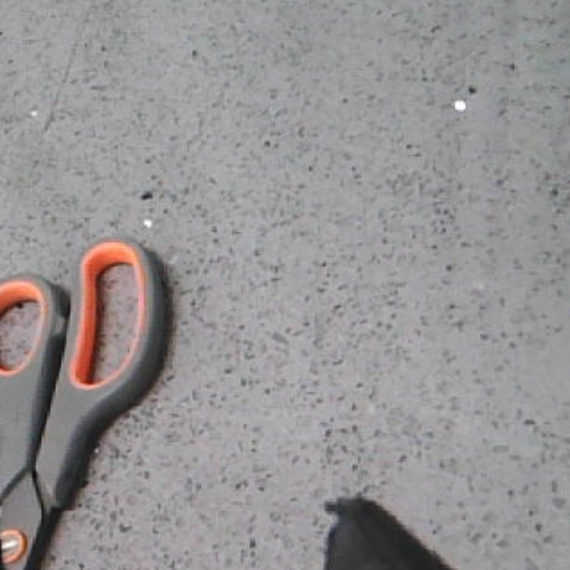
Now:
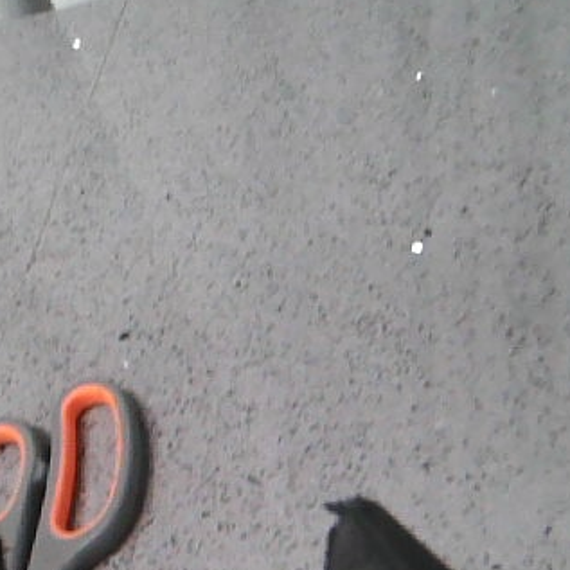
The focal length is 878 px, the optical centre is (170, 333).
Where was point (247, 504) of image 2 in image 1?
[271, 361]
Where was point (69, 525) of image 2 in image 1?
[89, 379]
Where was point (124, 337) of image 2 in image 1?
[147, 196]
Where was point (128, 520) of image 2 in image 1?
[149, 375]
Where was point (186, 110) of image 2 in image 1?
out of view
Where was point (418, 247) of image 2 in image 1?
[460, 105]
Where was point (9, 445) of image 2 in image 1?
[28, 301]
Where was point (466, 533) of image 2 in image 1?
[499, 389]
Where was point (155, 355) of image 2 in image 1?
[179, 214]
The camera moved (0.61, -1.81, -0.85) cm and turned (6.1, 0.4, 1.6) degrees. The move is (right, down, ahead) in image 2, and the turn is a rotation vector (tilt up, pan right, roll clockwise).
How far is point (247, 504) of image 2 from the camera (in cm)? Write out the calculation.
Same point in image 1: (271, 361)
Lens distortion: small
Without the rotation = (271, 361) rotated by (-6.1, -0.4, -1.6) degrees = (268, 452)
Shift in y = 452 - 504 = -52 px
Pixels from centre = 452 - 333 = 119 px
Depth = (focal length * move down - pixels from centre * move ahead) / shift = (878 * (-1.81) - 119 * (-0.85)) / (-52) = (-1589.18 - (-101.15)) / (-52) = -1488.03 / (-52) = 28.6 cm
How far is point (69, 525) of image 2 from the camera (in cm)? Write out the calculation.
Same point in image 1: (89, 379)
Lens distortion: small
Without the rotation = (89, 379) rotated by (-6.1, -0.4, -1.6) degrees = (84, 476)
Shift in y = 476 - 525 = -49 px
Pixels from centre = 476 - 333 = 143 px
Depth = (focal length * move down - pixels from centre * move ahead) / shift = (878 * (-1.81) - 143 * (-0.85)) / (-49) = (-1589.18 - (-121.55)) / (-49) = -1467.63 / (-49) = 30.0 cm
